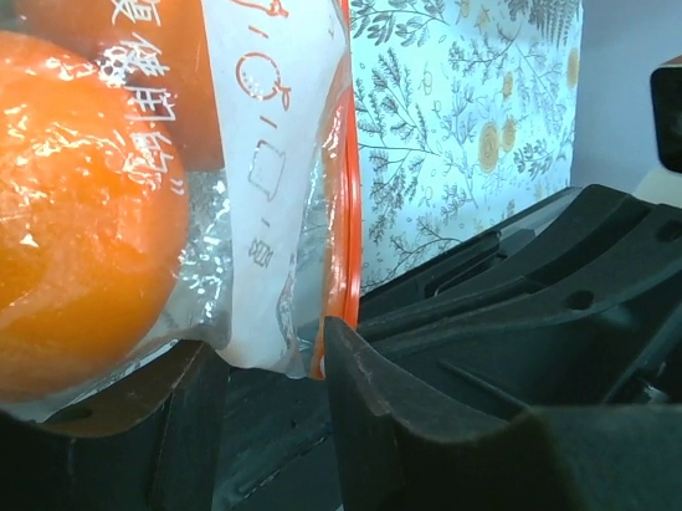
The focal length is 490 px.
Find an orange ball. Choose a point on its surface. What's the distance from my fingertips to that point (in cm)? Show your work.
Where the fingertips would meet: pixel (275, 327), depth ≈ 14.9 cm
Orange ball: pixel (39, 229), depth ≈ 8.5 cm
Ahead = object depth - fingertip depth = 8.5 - 14.9 = -6.4 cm
Right of the fingertips ≈ -4.1 cm
Down from the fingertips ≈ -2.5 cm
Distance = √(ahead² + right² + down²) = √((-6.4)² + (-4.1)² + (-2.5)²) = 8.0 cm
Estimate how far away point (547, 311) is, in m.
0.150
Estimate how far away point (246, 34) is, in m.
0.103
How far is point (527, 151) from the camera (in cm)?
43.2
